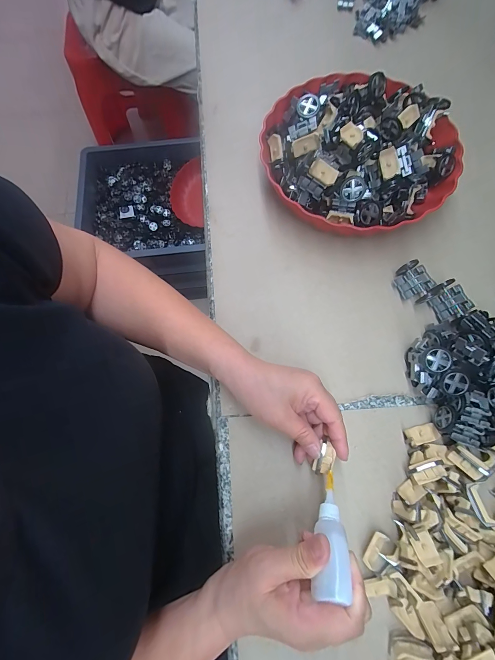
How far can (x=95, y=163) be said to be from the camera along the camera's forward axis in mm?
1020

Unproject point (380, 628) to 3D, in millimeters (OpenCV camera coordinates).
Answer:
(120, 269, 266)

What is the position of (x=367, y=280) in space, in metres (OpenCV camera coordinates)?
(0.149, -0.061, 0.365)

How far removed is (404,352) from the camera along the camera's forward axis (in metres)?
0.338

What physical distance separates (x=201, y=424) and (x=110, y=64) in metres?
1.129

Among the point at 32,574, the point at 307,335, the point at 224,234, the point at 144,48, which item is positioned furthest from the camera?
the point at 144,48

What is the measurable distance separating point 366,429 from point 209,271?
10.31 inches

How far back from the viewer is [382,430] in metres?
0.317

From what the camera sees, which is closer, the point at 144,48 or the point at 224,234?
the point at 224,234

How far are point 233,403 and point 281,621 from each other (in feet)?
0.574

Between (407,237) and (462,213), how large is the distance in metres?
0.091

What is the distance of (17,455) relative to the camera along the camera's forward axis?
5.39 inches

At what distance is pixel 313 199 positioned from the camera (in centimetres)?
35.5

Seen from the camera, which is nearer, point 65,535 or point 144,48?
point 65,535

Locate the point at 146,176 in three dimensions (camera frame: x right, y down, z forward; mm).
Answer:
(-347, -527, 1012)

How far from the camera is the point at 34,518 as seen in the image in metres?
0.142

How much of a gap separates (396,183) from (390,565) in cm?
39.5

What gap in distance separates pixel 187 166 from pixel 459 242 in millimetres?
901

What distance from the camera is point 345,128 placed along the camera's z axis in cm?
33.5

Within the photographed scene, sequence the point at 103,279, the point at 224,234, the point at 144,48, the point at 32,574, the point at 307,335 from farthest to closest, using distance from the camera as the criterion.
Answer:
the point at 144,48
the point at 224,234
the point at 307,335
the point at 103,279
the point at 32,574

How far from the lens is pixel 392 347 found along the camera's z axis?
342mm

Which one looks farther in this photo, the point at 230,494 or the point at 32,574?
the point at 230,494

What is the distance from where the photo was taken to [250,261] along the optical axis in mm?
376
